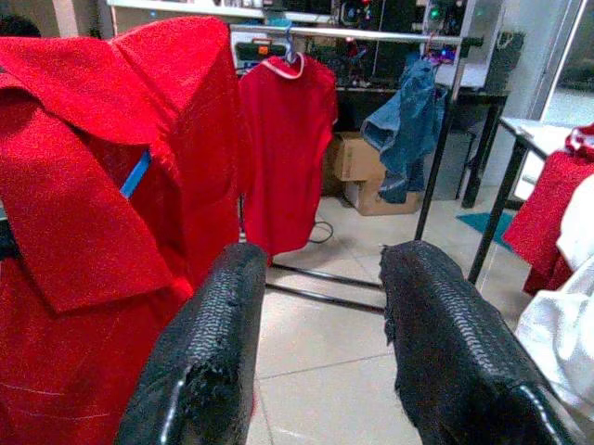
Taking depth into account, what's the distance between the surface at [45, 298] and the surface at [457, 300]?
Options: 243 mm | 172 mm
243 mm
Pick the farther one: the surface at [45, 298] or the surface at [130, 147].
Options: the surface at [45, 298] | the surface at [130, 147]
the surface at [130, 147]
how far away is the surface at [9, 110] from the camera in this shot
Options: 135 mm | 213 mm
213 mm
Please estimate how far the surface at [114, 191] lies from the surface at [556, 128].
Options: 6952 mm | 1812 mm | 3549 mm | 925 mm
925 mm
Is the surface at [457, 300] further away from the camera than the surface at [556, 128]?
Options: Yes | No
No
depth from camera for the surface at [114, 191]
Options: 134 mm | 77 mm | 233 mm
233 mm
